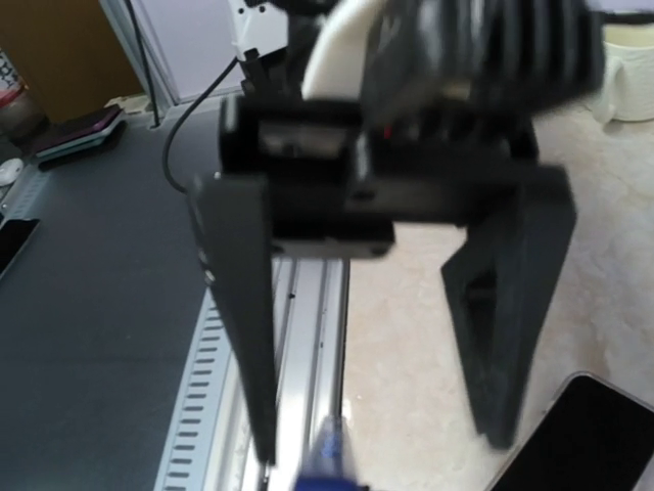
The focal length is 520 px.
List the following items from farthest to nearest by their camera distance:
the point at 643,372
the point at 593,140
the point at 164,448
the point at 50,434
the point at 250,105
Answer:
the point at 593,140 → the point at 50,434 → the point at 164,448 → the point at 643,372 → the point at 250,105

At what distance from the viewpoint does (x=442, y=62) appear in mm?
73

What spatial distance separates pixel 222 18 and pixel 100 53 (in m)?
0.88

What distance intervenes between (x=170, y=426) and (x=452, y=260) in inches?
11.58

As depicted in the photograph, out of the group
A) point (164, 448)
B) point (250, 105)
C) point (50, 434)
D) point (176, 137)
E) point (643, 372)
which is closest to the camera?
point (250, 105)

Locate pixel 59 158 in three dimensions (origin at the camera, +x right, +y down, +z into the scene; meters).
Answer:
(-0.399, -0.133, 0.737)

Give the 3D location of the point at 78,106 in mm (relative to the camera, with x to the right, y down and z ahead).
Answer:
(-757, -431, 1500)

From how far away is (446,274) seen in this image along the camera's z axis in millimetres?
189

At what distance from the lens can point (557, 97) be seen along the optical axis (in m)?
0.08

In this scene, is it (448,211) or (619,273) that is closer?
(448,211)

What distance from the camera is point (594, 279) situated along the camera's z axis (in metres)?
0.38

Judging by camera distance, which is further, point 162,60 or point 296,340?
point 162,60

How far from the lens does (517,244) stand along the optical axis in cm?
14.4

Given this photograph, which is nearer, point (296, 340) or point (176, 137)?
point (296, 340)

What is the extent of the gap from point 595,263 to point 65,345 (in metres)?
0.48

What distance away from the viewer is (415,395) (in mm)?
357

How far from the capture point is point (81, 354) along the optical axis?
462 millimetres

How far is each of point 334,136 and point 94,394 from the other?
1.250 ft

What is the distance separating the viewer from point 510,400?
0.14 m

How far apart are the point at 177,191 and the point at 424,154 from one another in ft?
1.64

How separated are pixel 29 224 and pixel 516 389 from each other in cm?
67.1

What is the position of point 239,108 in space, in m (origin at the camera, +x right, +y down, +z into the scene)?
(-0.023, -0.038, 0.141)

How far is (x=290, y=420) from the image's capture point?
36.7 cm
